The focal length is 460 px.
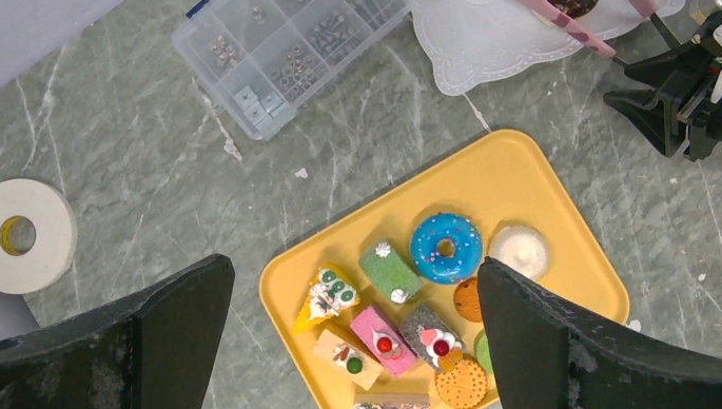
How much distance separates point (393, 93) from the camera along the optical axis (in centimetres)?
46.3

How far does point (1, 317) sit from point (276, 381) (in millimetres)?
301

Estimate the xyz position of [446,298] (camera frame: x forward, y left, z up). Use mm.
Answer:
(440, -83, -92)

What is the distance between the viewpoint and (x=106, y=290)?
0.479 m

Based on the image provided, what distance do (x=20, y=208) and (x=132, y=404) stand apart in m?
0.508

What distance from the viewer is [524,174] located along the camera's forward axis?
442mm

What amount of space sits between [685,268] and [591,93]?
0.625ft

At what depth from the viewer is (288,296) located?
1.496 feet

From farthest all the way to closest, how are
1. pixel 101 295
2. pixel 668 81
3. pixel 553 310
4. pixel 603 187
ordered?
pixel 101 295 > pixel 603 187 > pixel 668 81 > pixel 553 310

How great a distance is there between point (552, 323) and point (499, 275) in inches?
1.42

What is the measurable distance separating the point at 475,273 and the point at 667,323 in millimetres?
188

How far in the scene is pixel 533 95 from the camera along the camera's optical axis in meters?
0.449

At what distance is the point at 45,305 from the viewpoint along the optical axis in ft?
1.591

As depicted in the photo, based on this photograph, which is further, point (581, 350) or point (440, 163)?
point (440, 163)

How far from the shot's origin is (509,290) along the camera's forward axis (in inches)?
4.54

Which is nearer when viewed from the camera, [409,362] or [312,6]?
[409,362]

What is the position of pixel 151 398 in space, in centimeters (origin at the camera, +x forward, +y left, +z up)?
(9.5, 4.4, -4.1)

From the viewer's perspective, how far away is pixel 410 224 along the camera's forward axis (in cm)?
44.9

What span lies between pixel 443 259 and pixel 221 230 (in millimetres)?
227

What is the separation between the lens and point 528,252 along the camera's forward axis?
1.350 feet

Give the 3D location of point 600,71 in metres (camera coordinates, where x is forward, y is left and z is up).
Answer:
(0.444, -0.237, 0.132)

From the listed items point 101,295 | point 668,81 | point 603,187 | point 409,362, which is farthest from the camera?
point 101,295
